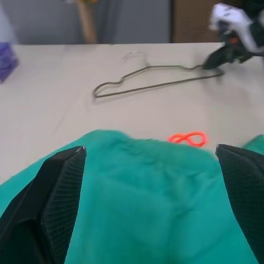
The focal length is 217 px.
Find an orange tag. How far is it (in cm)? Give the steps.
Pixel: (187, 137)
Edges: (168, 139), (207, 139)
Size in pixels = 207 − 168 = 39 px
Physical size ≈ 6.0 cm
Distance = focal length × physical size / size in pixels = 217 × 6.0 / 39 = 33.4 cm
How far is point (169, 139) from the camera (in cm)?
32.9
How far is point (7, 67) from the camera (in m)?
0.538
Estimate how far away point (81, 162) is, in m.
0.097
